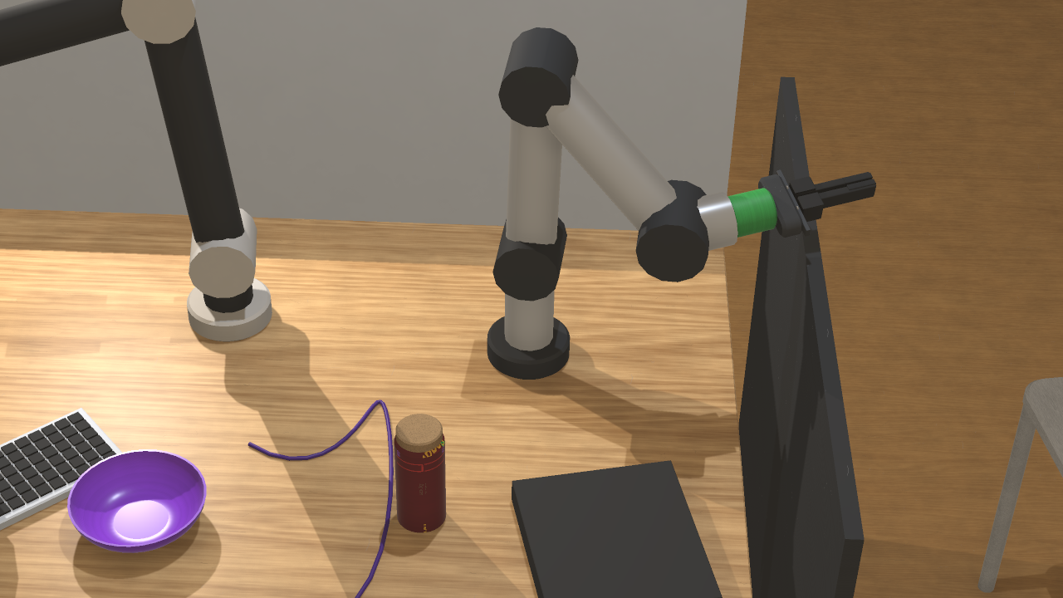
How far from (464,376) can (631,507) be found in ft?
1.17

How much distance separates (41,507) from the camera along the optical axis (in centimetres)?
226.0

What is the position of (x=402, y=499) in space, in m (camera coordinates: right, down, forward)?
(-0.159, 0.246, 2.213)

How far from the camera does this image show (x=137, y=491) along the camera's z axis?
89.96 inches

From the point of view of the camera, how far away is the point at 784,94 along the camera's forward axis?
8.358ft

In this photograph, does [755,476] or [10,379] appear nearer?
[10,379]

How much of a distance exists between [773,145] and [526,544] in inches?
30.37

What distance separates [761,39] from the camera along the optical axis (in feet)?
15.11

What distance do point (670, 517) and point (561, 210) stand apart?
0.75 meters

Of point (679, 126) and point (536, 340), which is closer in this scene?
point (536, 340)

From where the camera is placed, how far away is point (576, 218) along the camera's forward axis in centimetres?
285.2

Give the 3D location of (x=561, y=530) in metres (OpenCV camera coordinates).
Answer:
(0.037, 0.283, 2.205)

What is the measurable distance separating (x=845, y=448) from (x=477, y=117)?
0.98m

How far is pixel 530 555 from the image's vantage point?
2.19 m

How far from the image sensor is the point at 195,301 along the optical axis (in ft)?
8.33

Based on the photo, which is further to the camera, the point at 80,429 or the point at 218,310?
the point at 218,310

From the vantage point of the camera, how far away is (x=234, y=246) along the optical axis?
2.44 meters
